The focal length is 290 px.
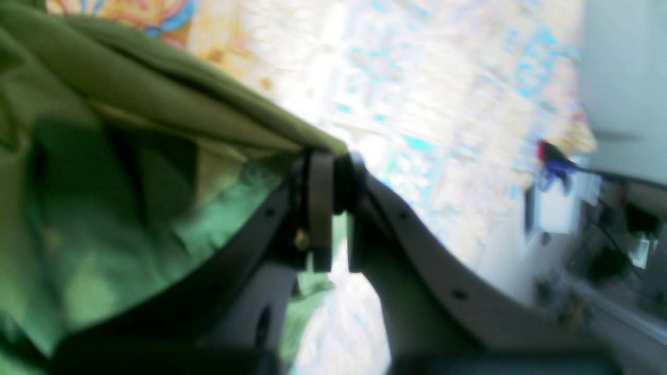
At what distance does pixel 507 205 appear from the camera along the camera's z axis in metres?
0.47

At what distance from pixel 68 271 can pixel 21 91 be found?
7.9 centimetres

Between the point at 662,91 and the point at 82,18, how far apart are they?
61.8 centimetres

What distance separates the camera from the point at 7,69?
0.10 metres

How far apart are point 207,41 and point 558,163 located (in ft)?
1.87

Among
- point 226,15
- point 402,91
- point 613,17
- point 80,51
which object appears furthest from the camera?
point 613,17

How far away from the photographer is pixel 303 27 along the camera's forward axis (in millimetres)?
181

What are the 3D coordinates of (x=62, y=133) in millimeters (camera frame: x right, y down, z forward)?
(-112, -22, 116)

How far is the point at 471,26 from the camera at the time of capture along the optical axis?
27.8 centimetres

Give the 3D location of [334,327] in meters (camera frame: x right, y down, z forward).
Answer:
(0.001, 0.146, 0.297)

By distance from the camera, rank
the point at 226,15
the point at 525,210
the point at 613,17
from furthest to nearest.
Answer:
the point at 525,210, the point at 613,17, the point at 226,15

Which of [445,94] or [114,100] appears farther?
[445,94]

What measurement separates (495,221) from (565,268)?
0.67 m

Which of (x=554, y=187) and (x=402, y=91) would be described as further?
(x=554, y=187)

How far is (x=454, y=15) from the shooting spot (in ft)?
0.85

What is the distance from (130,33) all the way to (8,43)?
41 millimetres

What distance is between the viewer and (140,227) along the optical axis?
14.2 centimetres

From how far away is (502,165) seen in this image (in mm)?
416

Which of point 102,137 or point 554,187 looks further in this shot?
point 554,187

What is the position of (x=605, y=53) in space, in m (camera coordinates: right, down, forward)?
(0.391, -0.194, 0.405)

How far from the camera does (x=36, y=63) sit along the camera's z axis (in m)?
0.11

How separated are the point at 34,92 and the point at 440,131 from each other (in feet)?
0.98

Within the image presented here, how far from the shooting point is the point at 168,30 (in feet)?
0.47
